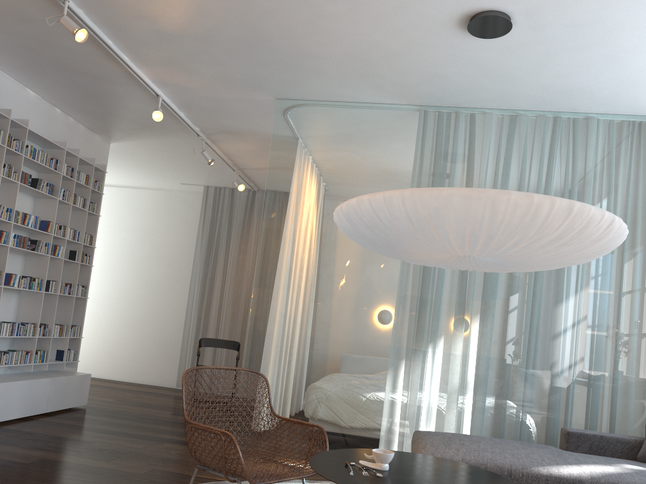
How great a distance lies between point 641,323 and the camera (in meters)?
3.86

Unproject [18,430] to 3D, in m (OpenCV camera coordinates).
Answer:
(-2.31, 1.43, 4.17)

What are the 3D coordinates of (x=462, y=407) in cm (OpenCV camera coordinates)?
(100, 118, 394)

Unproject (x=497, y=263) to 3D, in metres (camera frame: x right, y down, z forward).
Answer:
(0.92, 0.12, 2.99)

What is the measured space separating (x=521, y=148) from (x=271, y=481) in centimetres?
292

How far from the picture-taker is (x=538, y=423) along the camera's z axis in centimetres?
384

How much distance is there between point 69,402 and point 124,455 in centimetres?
173

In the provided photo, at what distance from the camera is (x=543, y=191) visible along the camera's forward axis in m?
4.12

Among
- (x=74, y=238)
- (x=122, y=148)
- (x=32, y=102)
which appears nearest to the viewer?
(x=32, y=102)

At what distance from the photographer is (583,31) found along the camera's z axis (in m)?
3.18

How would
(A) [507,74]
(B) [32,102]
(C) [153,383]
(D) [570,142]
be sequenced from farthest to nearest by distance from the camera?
1. (C) [153,383]
2. (B) [32,102]
3. (D) [570,142]
4. (A) [507,74]

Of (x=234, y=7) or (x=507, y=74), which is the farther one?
(x=507, y=74)

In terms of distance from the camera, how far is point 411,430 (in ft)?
13.0

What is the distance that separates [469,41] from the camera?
11.2 ft

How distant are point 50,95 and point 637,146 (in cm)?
478

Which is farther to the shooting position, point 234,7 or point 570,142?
point 570,142

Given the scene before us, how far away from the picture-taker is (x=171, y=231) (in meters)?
8.04

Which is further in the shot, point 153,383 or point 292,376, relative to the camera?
point 153,383

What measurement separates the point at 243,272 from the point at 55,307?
8.80 ft

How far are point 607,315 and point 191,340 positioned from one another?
5.13 m

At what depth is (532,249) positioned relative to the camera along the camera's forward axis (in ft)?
8.35

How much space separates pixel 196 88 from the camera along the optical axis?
4539 millimetres

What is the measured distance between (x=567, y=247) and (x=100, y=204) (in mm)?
4671
